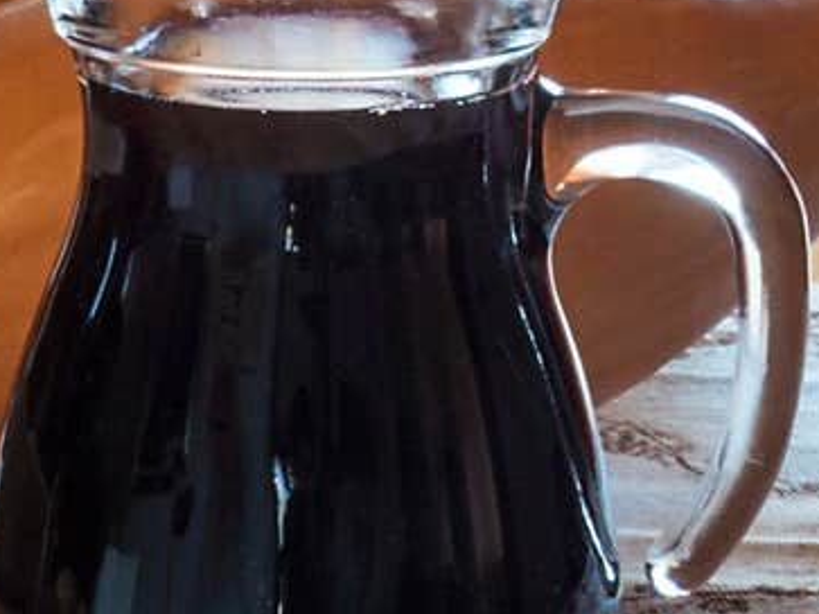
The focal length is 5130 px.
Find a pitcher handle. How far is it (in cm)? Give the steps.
Pixel: (761, 278)
Edges: (666, 93), (734, 549)
Size in the image = sqrt((734 - 666)**2 + (549 - 93)**2) = 461 px
Real size ~ 8.6 cm
Depth = focal length * real size / size in the image = 5130 * 8.6 / 461 = 95.7 cm
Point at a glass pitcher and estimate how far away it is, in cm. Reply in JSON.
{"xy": [337, 346], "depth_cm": 88.7}
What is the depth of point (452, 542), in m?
0.897
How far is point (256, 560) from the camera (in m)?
0.893
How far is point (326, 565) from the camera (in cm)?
89.1
